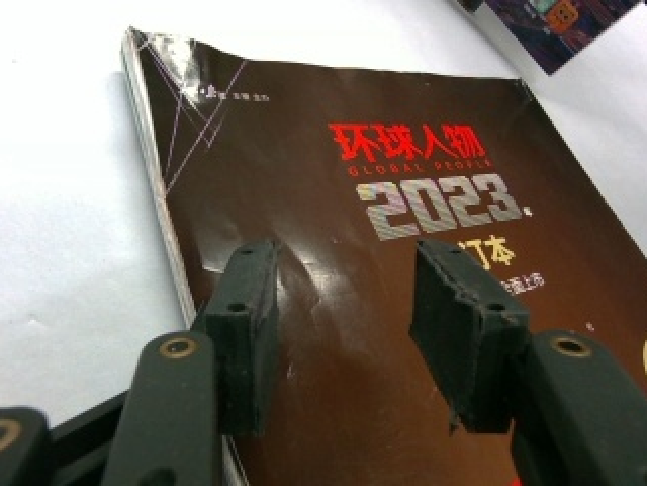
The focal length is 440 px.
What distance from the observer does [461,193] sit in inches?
7.00

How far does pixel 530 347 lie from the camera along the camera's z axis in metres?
0.068

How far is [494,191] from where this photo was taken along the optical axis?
187mm

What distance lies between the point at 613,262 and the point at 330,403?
0.521 feet

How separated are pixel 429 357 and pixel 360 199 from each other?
73 millimetres

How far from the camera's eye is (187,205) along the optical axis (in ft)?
0.393

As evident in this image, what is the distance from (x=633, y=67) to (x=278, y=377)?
0.413 metres

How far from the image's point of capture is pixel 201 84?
14.2cm

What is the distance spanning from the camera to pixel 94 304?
0.105 m

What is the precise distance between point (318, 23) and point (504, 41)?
0.146 metres

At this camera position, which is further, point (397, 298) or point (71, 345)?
point (397, 298)

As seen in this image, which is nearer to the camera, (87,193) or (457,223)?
(87,193)

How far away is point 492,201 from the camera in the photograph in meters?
0.184

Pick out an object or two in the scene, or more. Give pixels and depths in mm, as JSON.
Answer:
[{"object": "cover", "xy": [409, 191], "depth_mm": 165}]

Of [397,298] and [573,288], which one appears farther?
[573,288]

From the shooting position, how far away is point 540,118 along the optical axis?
23.9cm

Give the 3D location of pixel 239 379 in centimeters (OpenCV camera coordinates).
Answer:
(-1.4, 2.2, 7.1)

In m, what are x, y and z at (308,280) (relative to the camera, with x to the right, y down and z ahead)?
(-0.005, 0.011, 0.129)
